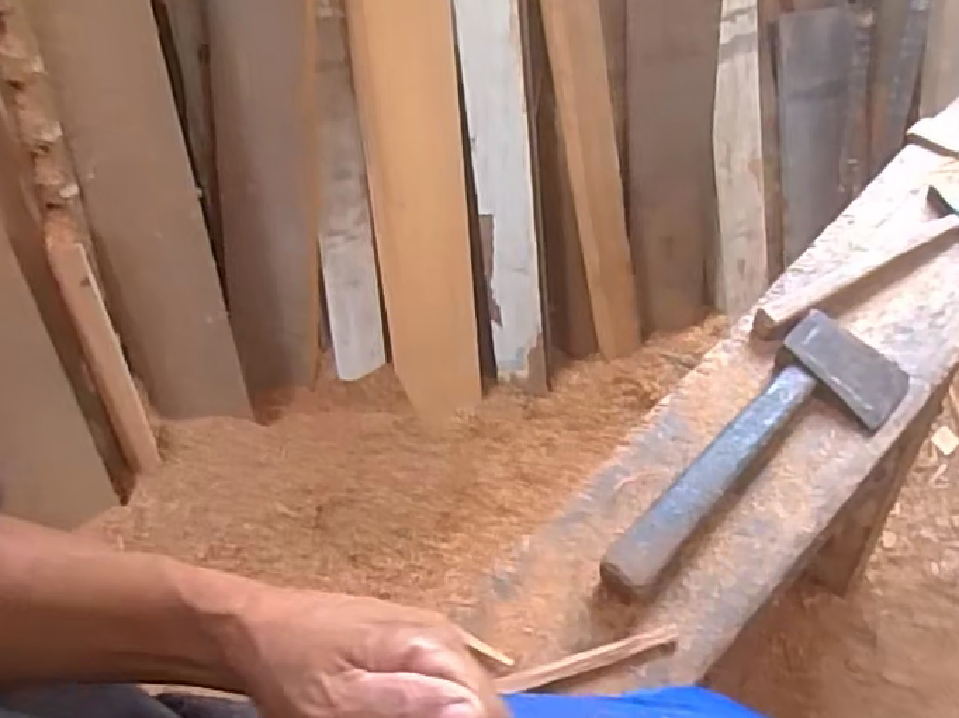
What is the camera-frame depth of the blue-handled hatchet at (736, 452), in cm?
73.5
